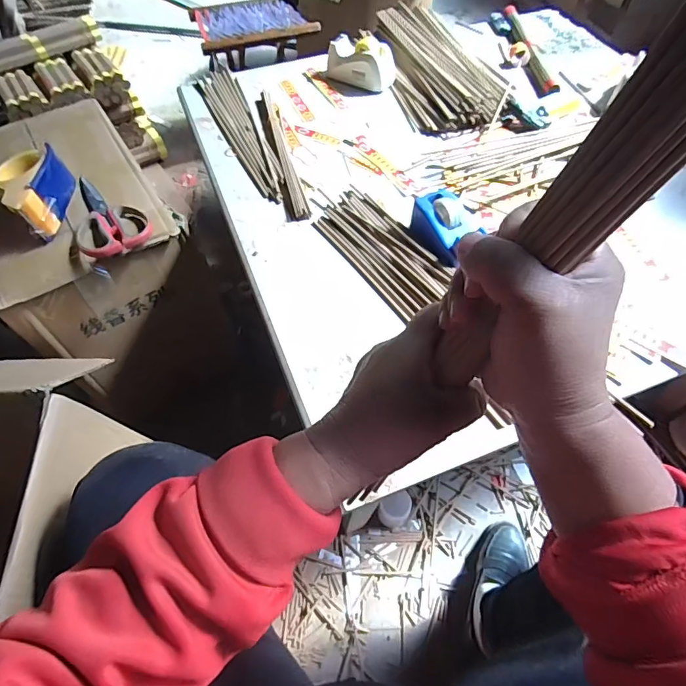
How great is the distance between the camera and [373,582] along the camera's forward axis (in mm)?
760

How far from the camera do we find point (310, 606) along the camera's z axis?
740mm

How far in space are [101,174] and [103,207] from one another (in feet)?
0.355

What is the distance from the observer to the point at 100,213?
65.2 centimetres

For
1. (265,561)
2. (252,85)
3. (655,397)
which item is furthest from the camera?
(655,397)

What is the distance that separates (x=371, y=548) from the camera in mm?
789

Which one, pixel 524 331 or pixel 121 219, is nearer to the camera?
pixel 524 331

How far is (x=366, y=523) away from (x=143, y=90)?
5.068 feet

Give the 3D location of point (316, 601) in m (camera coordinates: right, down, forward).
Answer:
(-0.043, 0.418, 0.744)

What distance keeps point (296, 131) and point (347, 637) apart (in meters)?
0.796

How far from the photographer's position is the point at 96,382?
0.760m

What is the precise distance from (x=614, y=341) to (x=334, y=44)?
66.3cm

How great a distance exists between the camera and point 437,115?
72.3 cm

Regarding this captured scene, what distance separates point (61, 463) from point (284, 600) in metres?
0.321

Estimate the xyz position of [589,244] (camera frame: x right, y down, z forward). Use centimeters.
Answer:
(10.3, -4.1, 19.2)

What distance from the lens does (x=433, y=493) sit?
0.836 metres

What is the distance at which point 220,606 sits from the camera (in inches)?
9.03

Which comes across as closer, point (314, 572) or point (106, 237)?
point (106, 237)

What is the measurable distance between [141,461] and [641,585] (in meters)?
0.377

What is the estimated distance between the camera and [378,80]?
0.783 metres

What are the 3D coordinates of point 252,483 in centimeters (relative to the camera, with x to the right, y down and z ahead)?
(-4.8, 7.5, 24.5)

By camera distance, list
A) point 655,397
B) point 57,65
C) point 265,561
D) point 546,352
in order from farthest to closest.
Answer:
1. point 57,65
2. point 655,397
3. point 265,561
4. point 546,352

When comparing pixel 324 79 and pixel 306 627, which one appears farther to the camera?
pixel 324 79
